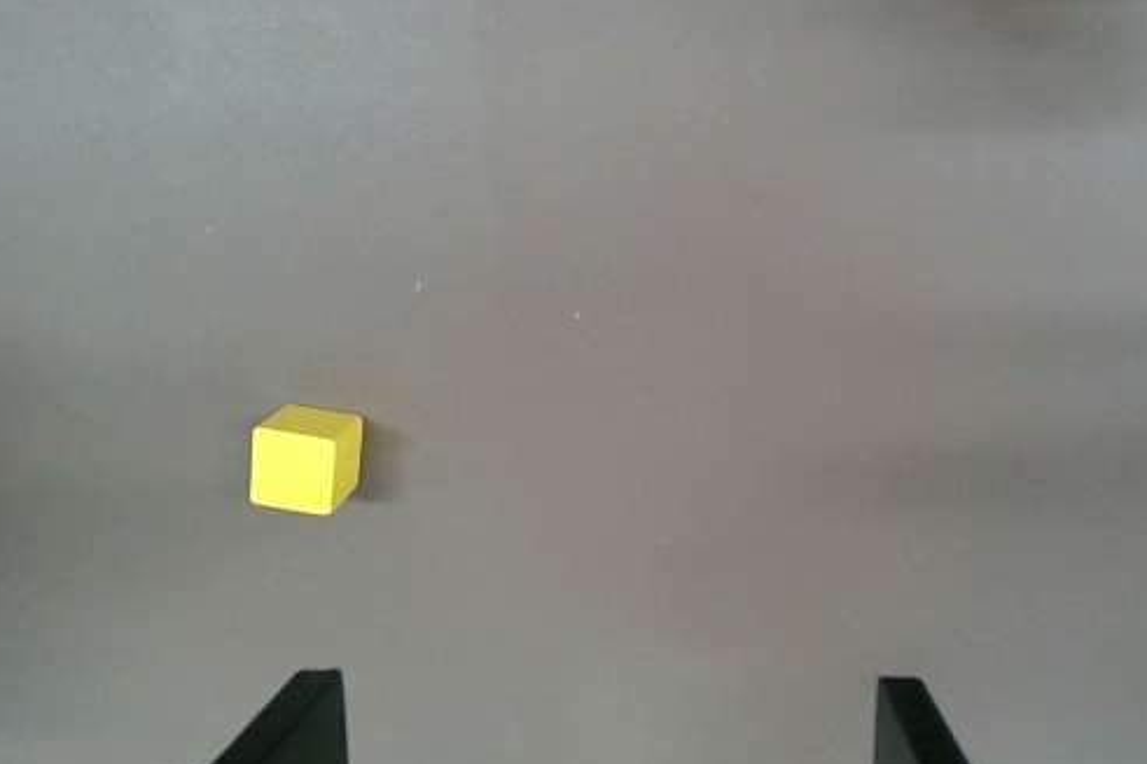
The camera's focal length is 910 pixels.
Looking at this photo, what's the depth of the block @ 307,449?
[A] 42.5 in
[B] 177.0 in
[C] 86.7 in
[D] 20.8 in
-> [D]
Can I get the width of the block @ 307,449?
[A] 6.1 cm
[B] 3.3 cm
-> [A]
